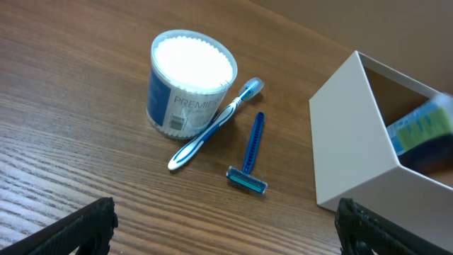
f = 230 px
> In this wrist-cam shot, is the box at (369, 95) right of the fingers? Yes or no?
yes
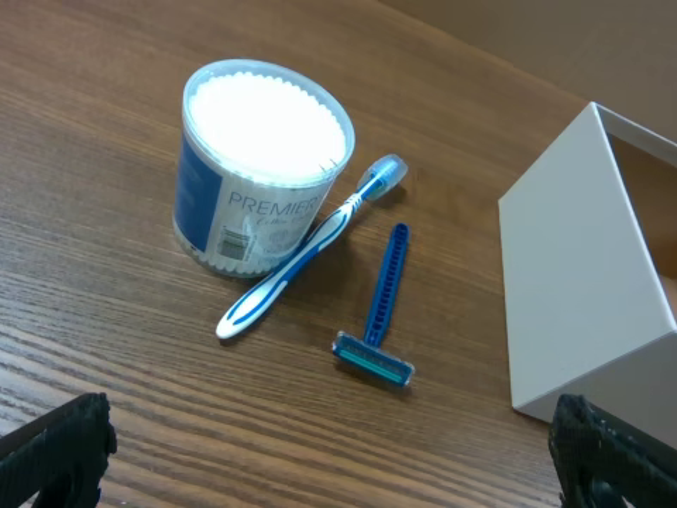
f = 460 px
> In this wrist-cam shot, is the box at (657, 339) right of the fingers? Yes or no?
yes
